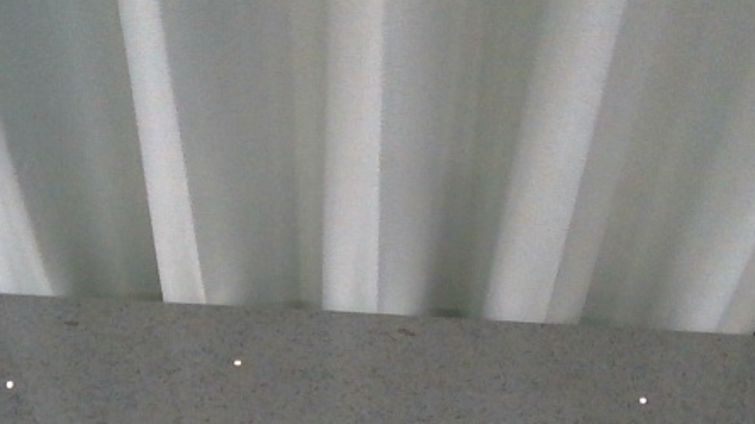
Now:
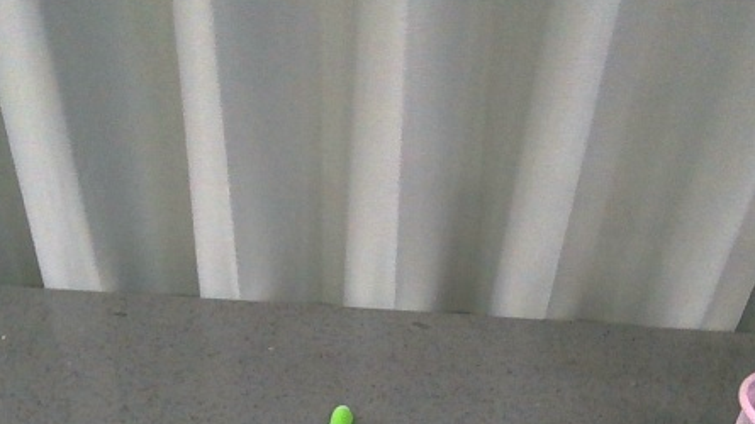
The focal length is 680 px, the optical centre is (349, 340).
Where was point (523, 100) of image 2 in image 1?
[520, 79]
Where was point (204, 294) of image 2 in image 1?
[166, 296]
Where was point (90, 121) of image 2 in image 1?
[28, 107]
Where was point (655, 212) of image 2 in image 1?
[668, 203]
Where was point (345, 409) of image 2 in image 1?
out of view
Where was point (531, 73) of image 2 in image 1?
[530, 48]
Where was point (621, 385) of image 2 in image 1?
[629, 403]
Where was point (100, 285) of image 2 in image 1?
[51, 288]
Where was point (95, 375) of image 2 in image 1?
[38, 399]
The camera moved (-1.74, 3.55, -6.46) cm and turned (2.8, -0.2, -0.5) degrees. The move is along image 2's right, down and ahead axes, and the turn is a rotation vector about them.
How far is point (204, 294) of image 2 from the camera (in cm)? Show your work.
Same point in image 1: (166, 296)
Lens distortion: small
With the camera's turn undone = (166, 296) rotated by (-2.8, 0.2, 0.5) degrees = (169, 328)
Parallax in x = 169 - 204 = -35 px
Pixels from centre = 169 - 349 = -180 px
Depth = (focal length * move right - pixels from centre * move ahead) / parallax = (680 * (-1.74) - (-180) * (-6.46)) / (-35) = (-1183.2 - 1162.8) / (-35) = -2346 / (-35) = 67.0 cm
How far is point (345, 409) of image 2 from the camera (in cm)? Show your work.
Same point in image 1: out of view, so can't triangulate
Estimated depth ~ 50.8 cm
